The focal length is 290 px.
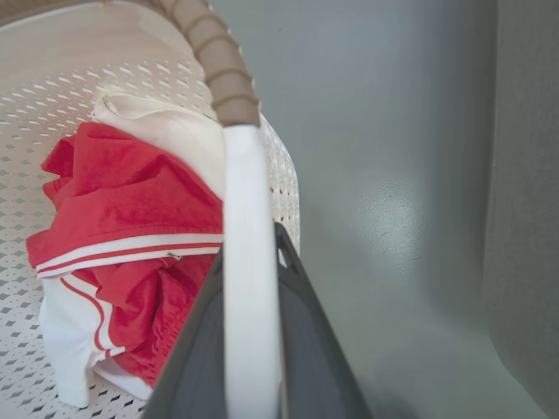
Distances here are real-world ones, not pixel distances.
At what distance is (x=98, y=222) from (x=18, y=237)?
0.132 meters

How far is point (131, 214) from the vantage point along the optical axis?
149 mm

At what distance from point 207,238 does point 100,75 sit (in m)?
0.112

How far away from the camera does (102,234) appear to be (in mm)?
145

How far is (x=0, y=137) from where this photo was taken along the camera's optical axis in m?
0.178

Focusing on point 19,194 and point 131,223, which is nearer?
point 131,223

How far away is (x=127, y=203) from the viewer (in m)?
0.151

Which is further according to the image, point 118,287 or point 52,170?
point 52,170

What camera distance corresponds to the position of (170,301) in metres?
0.153

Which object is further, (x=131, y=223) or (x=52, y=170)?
(x=52, y=170)

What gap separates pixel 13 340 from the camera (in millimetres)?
187

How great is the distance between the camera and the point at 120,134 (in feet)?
0.535

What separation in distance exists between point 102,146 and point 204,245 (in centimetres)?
8.7

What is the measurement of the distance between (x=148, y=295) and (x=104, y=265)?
0.094 ft

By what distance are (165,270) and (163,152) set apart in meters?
0.069

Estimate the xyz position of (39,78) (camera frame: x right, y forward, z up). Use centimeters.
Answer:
(-14.0, 14.8, 7.7)

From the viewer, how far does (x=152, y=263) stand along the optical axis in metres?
0.151

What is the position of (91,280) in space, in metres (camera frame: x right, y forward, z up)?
(-0.112, 0.158, -0.043)

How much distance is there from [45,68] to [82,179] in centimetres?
6.5

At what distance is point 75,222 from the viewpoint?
152mm

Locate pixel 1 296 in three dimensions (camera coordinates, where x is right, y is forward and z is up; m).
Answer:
(-0.219, 0.194, -0.069)
